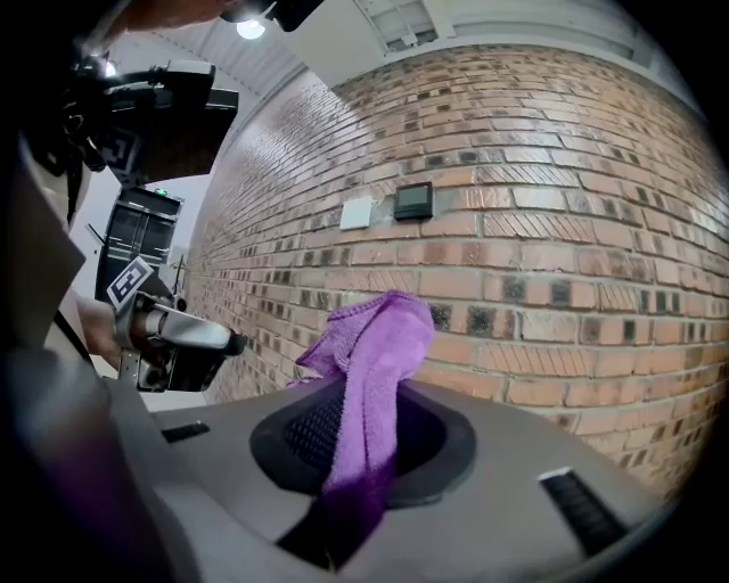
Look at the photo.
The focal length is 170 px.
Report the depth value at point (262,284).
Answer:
~674 mm.
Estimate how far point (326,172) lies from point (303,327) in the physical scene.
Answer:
~556 mm.
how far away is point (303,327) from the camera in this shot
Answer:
~505 mm.
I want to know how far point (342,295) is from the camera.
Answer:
~443 mm.
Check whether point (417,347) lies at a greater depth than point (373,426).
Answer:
Yep.
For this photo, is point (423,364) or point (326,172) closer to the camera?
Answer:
Point (423,364).
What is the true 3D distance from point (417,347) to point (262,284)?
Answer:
~745 mm.
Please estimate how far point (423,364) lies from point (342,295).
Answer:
~254 mm.
